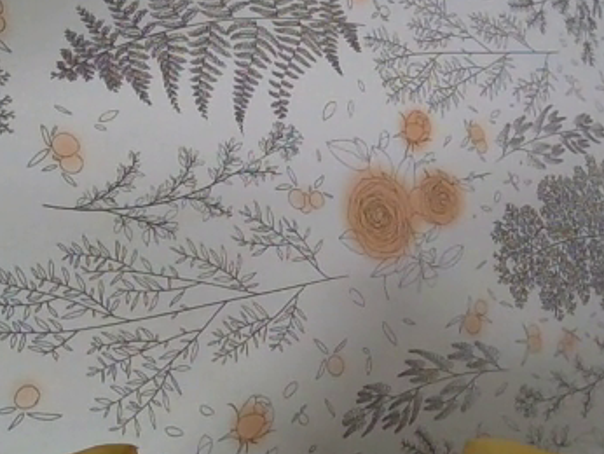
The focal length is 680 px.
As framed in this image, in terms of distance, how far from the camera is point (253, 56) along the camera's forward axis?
314 millimetres

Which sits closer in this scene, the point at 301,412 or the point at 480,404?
the point at 301,412

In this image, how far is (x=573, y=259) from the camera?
411 mm

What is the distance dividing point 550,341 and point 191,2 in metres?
0.266

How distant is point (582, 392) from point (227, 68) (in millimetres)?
271

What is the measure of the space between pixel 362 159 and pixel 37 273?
6.44 inches

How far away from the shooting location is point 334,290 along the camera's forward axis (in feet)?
1.034

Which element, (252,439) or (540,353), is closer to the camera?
(252,439)

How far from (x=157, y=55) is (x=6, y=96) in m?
0.066

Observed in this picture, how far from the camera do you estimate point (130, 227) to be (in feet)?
0.882

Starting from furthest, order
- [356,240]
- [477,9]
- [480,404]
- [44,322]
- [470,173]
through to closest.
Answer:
[477,9] > [470,173] > [480,404] > [356,240] > [44,322]

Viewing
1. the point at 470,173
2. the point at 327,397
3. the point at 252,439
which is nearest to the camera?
the point at 252,439

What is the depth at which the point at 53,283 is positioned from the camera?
0.250 m

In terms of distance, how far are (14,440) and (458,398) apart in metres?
0.210

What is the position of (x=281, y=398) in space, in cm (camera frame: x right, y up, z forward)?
(-0.9, -7.3, 29.1)

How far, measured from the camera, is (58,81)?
26.4 centimetres

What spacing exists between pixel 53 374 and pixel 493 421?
8.79 inches

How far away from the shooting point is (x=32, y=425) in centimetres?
23.7

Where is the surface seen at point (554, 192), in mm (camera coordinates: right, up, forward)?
(152, 21, 412)

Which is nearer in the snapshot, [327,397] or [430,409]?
[327,397]

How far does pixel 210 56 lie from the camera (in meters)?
0.302

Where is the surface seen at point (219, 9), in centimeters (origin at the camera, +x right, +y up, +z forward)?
(-3.8, 9.9, 30.9)

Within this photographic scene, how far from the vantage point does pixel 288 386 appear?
29.4 centimetres
